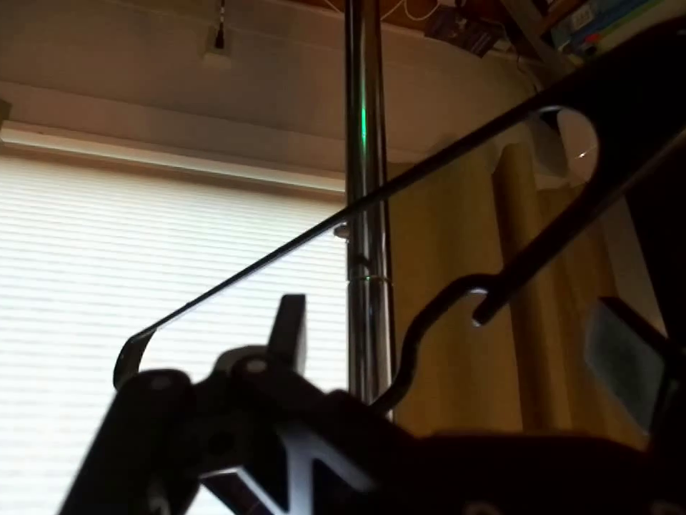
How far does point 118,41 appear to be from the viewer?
4.611 ft

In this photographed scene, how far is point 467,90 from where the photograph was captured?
5.929 ft

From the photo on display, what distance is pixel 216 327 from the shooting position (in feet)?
3.572

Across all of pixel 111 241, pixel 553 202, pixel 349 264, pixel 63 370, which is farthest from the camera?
pixel 553 202

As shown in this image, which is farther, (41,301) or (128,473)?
(41,301)

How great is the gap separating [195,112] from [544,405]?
3.557 feet

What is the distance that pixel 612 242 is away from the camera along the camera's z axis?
1.380 meters

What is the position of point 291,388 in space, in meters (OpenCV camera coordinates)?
(-0.010, 0.026, 0.105)

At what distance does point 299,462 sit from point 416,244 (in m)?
1.125

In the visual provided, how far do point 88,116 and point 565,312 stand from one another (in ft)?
3.947

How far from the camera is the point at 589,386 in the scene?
109.6cm

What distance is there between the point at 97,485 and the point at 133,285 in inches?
41.96

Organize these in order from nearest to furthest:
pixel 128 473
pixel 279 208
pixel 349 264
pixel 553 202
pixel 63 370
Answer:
pixel 128 473
pixel 349 264
pixel 63 370
pixel 279 208
pixel 553 202

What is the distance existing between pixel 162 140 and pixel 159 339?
51.4cm

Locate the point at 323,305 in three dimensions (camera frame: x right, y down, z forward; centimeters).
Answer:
(-4.4, 10.9, 117.7)

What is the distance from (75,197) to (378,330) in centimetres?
105.4

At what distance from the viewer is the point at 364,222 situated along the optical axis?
28.9 centimetres

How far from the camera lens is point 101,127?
4.106 feet

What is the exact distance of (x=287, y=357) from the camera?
0.125 meters

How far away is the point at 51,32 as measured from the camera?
135.1 centimetres

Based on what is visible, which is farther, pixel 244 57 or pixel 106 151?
pixel 244 57

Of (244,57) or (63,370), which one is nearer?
(63,370)

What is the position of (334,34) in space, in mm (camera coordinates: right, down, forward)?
(-28, -723, 1705)
